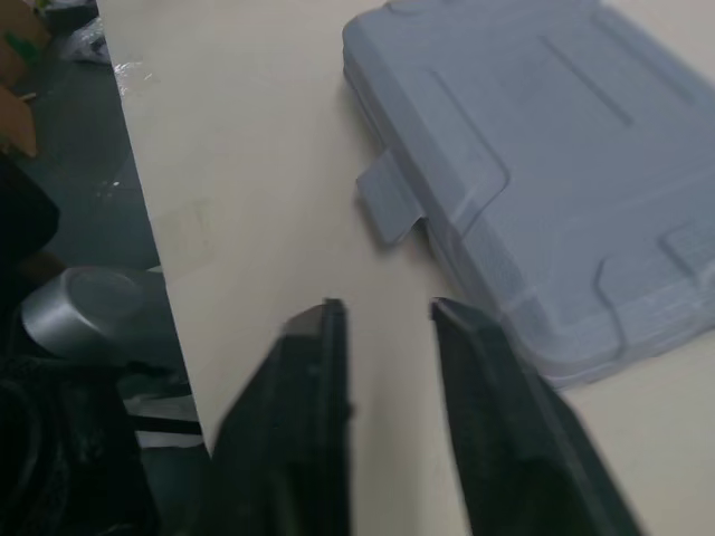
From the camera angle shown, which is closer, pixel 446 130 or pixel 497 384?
pixel 497 384

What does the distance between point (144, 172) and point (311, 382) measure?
220 millimetres

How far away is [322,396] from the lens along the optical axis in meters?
0.062

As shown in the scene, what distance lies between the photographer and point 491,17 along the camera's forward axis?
19.7cm

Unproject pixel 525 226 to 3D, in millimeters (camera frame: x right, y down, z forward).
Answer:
(53, -14, 140)

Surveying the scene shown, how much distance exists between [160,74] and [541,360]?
288 millimetres

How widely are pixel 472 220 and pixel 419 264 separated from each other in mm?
33

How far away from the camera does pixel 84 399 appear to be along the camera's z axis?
29.5 centimetres

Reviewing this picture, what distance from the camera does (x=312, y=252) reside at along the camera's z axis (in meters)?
0.188

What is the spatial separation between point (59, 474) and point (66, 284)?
0.146m

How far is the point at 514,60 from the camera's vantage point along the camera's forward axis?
18.2cm

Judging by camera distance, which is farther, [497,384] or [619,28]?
[619,28]

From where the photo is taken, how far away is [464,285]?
151 mm

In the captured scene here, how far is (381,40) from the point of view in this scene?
0.201m

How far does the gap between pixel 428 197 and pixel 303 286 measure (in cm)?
6.2

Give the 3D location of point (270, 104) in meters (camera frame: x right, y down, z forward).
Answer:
(-0.050, -0.094, 0.247)

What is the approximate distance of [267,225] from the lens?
0.668 feet

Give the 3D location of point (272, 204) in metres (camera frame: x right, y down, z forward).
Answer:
(-0.042, -0.031, 0.209)

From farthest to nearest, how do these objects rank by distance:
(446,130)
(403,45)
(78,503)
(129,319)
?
(129,319), (78,503), (403,45), (446,130)

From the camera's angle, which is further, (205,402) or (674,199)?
(205,402)

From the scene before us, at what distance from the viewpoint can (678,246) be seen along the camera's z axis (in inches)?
5.30

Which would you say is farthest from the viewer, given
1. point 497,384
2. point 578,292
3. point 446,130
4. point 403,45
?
point 403,45

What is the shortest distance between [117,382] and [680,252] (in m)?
0.356
